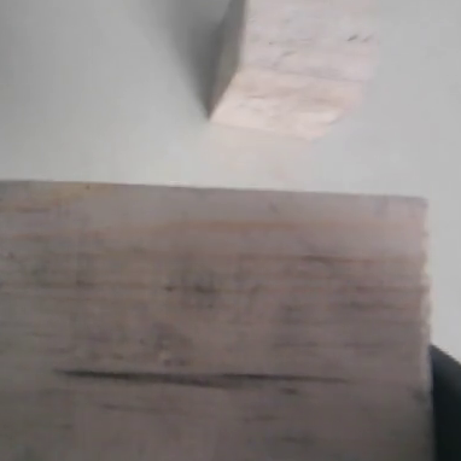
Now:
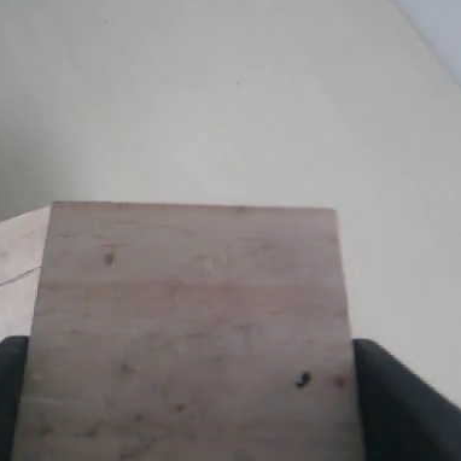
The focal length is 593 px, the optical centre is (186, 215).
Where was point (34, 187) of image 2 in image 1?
[58, 99]
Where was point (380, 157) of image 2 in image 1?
out of view
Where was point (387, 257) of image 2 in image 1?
out of view
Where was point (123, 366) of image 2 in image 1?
moved
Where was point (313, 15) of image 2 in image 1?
out of view
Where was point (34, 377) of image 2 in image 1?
moved
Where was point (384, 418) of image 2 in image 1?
on the gripper
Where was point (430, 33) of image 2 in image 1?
out of view
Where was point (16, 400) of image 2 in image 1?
on the gripper
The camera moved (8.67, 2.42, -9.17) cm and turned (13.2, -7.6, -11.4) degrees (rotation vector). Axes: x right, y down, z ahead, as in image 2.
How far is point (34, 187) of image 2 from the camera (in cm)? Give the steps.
In image 1: (58, 99)
Lens distortion: small
With the camera's turn undone = (58, 99) rotated by (-13.2, 7.6, 11.4) degrees = (151, 223)
Disparity in x = 151 - 34 = 117 px
Pixels from centre = 151 - 186 = -35 px
Depth = (focal length · move right - pixels from centre · move ahead) / disparity = (593 · 8.67 - (-35) · (-9.17)) / 117 = (5141.31 - 320.95) / 117 = 4820.36 / 117 = 41.2 cm
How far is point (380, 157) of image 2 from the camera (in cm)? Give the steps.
In image 1: out of view, so can't triangulate
Depth ≈ 46.2 cm
